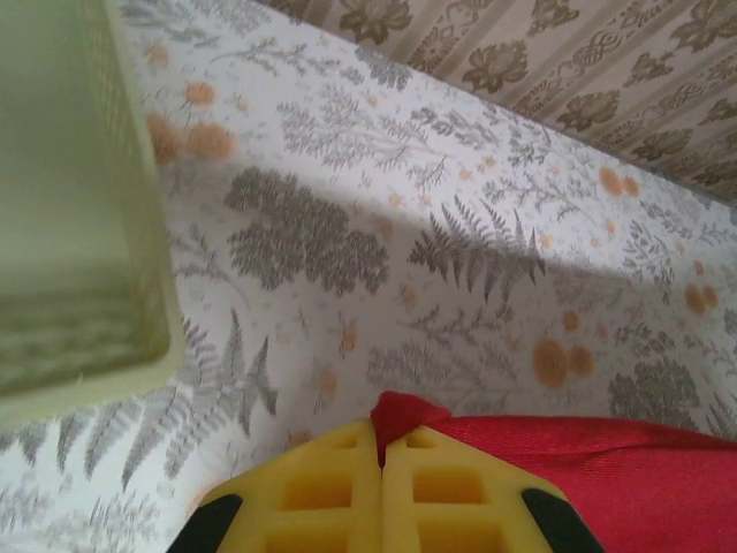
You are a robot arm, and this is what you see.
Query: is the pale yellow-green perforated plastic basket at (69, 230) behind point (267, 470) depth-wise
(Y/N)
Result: Y.
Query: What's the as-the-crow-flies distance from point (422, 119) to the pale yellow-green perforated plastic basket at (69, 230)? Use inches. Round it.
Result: 12 inches.
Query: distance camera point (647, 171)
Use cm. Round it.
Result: 62 centimetres.
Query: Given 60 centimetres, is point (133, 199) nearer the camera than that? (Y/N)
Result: Y.
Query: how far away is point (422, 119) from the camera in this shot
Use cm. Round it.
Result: 42 centimetres.
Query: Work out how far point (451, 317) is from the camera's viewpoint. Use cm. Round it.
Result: 36 centimetres.
